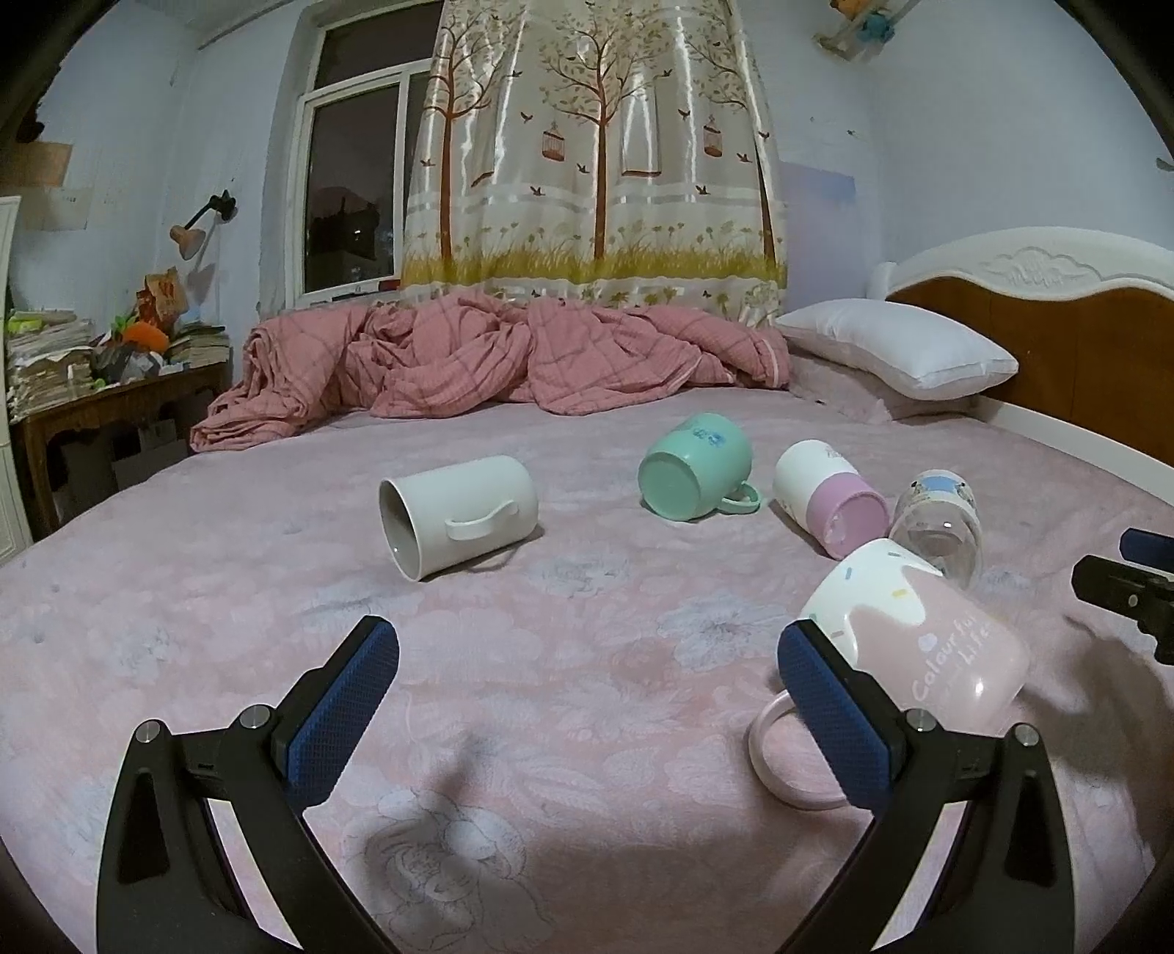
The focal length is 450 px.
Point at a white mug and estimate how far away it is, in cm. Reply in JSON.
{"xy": [459, 514], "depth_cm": 31.0}
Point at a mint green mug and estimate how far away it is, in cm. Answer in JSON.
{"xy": [694, 467], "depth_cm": 39.0}
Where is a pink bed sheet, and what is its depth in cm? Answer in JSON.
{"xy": [573, 705], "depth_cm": 19.7}
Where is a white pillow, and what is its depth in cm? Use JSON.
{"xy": [903, 349], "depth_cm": 73.1}
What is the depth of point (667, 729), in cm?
17.9
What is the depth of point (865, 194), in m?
1.169
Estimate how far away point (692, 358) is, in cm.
110.6
